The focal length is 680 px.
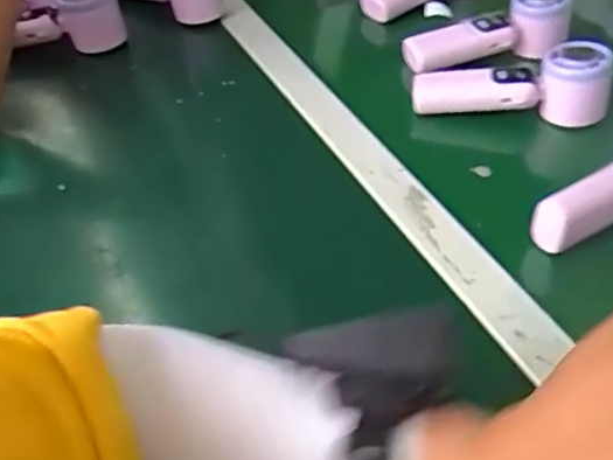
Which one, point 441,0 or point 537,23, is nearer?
point 537,23

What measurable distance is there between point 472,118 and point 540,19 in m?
0.131

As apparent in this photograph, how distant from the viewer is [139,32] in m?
0.785

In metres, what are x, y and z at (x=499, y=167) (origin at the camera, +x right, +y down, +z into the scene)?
(0.181, -0.058, 0.637)

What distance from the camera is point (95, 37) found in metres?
0.740

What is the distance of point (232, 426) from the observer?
1.017 ft

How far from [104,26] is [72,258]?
0.907ft

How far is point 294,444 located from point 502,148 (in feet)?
1.366

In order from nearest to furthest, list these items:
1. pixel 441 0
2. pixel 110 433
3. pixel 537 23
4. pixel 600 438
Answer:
pixel 600 438
pixel 110 433
pixel 537 23
pixel 441 0

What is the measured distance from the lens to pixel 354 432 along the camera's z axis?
28.0 cm

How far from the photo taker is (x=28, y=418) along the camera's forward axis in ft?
0.775

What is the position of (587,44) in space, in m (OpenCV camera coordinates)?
(0.235, -0.154, 0.571)

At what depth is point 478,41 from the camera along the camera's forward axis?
66.1cm

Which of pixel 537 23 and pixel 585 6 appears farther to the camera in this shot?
pixel 585 6

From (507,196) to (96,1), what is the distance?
1.466ft

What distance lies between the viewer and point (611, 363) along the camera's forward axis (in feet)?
0.811

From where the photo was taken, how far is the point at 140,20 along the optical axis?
2.588 feet

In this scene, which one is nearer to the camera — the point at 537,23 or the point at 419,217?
the point at 419,217

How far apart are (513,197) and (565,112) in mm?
105

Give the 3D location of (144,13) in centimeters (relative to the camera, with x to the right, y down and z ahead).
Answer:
(-18.2, -24.2, 79.2)

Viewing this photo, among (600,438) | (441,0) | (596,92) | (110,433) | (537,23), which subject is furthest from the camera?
(441,0)

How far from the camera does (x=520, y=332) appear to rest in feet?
1.383

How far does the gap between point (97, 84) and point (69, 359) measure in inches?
18.91
